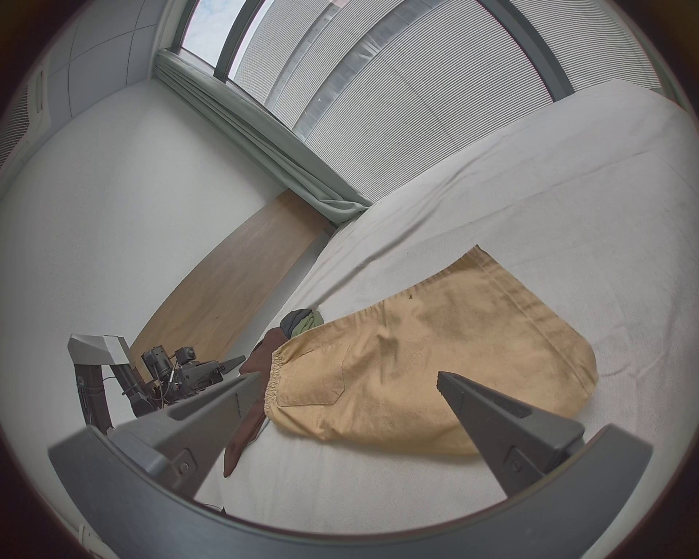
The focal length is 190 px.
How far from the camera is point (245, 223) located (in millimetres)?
1003

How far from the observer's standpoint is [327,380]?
0.271 metres

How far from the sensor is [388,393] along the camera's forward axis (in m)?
0.193

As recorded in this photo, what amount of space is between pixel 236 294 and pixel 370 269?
74.0 cm

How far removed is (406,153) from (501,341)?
3.496 feet

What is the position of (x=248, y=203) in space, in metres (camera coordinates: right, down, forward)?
(-0.632, -0.484, 1.063)

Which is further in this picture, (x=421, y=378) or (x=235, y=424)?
(x=421, y=378)

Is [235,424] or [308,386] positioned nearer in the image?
[235,424]

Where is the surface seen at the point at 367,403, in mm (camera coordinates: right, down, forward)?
(24, 149, 202)

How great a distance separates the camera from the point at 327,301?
579mm

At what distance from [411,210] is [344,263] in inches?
11.86

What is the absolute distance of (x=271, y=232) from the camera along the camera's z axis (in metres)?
1.085

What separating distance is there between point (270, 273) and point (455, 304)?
990 mm

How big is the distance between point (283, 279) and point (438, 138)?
44.86 inches

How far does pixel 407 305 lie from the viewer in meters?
0.281

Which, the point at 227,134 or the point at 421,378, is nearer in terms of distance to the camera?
the point at 421,378

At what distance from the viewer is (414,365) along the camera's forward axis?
196 millimetres

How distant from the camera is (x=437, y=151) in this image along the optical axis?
0.812 meters

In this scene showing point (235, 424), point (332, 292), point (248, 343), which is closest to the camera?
point (235, 424)

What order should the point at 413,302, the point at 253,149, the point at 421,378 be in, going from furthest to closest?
the point at 253,149 → the point at 413,302 → the point at 421,378

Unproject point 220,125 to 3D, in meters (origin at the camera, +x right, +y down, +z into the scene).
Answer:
(-0.897, -1.087, 0.922)

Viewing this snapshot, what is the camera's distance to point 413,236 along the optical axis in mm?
460

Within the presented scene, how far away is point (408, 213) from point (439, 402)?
22.68 inches
